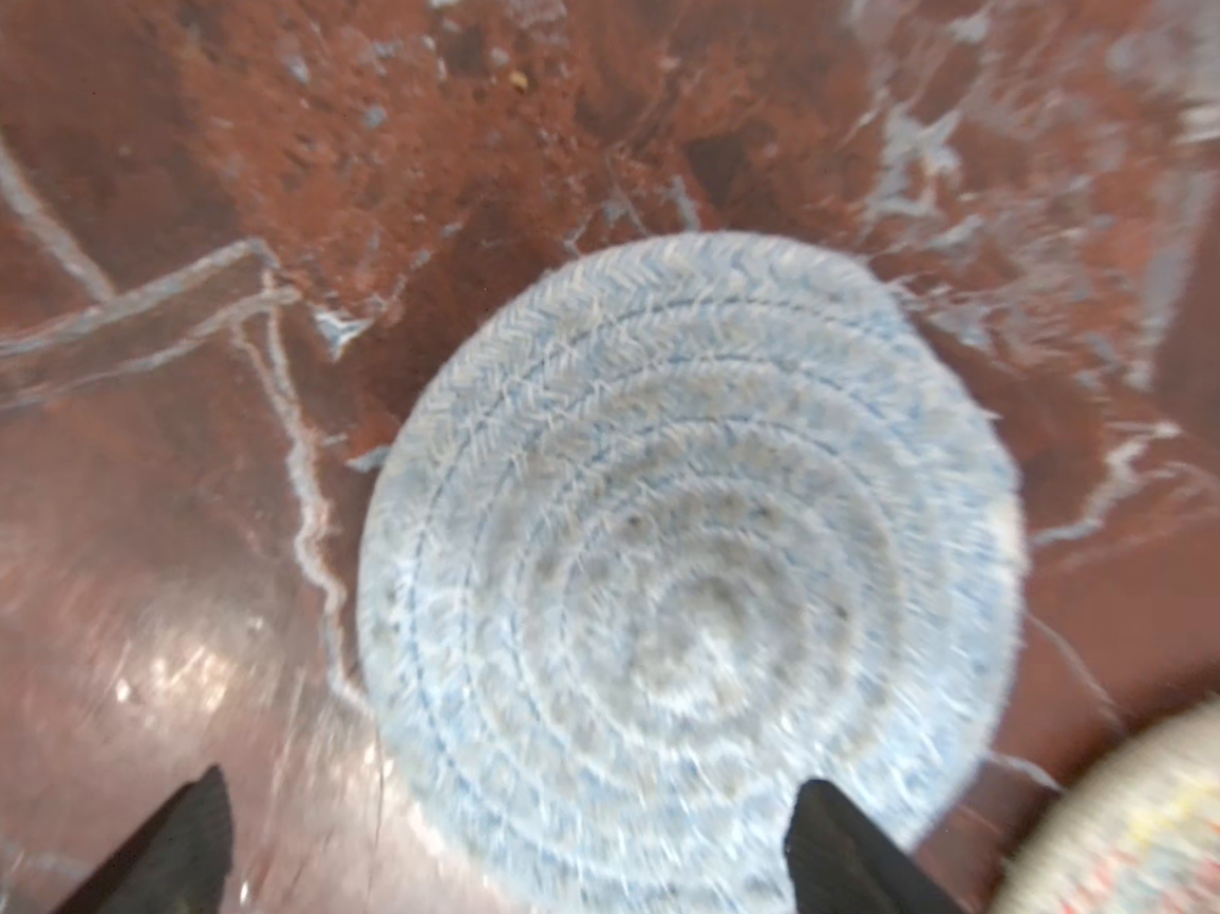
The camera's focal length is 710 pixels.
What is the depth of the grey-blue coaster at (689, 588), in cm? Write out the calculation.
Actual size ≈ 10.5 cm
Edge pixels: (391, 763), (982, 411)
Apparent size = √((982 − 391)² + (763 − 411)²) = 688 px
Distance = focal length × actual size ÷ apparent size = 710 × 10.5 ÷ 688 = 10.8 cm
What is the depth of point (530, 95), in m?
0.103
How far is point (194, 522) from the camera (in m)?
0.114
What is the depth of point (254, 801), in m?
0.123
